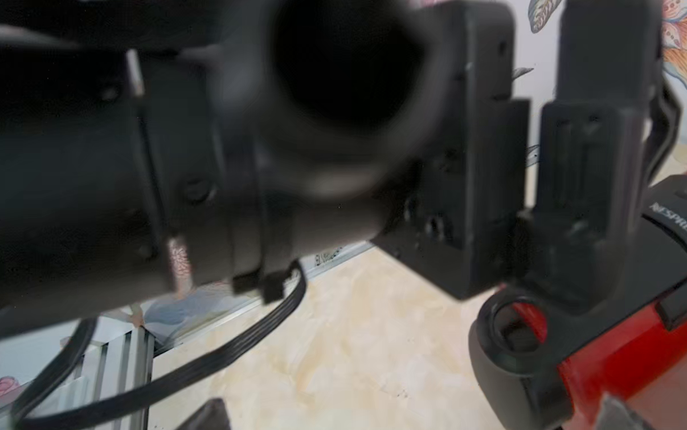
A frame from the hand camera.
> Please report the distance between the lens and pixel 682,189. In centimetres, please.
I'd estimate 18.1 centimetres.
> Who's farther from the camera here, pixel 356,343 or pixel 475,409?
Pixel 356,343, it's more distant.
> What's the distance to pixel 664,331 from the camera position (centimetres)?
15.4 centimetres, roughly.
> I'd like to know the distance between pixel 682,189 and pixel 475,409. In centimetres, please.
About 24.5 centimetres, straight-line.
> How far away does pixel 655,236 sit from the point where this was shot (centimetres)?
Roughly 16.9 centimetres.
> Distance of pixel 474,283 from the lens (centimetres)?
The camera is 9.3 centimetres from pixel 474,283.
> how far pixel 664,331 from pixel 366,350
In centimetres, please.
Around 29.9 centimetres.
